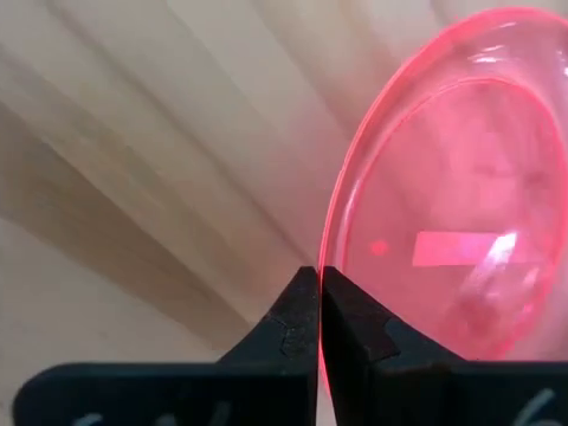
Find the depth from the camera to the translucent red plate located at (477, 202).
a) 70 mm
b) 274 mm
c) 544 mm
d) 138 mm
d) 138 mm

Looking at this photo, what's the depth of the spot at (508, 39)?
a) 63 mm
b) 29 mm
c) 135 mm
c) 135 mm

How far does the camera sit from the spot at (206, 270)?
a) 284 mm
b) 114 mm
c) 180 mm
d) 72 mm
b) 114 mm

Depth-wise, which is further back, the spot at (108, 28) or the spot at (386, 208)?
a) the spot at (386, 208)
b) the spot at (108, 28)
a) the spot at (386, 208)

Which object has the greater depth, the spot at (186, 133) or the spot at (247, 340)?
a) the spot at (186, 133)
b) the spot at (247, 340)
a) the spot at (186, 133)

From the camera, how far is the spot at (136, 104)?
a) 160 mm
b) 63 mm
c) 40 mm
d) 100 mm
d) 100 mm

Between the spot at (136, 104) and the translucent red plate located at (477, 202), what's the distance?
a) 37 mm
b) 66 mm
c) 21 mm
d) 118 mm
d) 118 mm

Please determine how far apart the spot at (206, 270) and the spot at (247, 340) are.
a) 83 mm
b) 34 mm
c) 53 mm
c) 53 mm

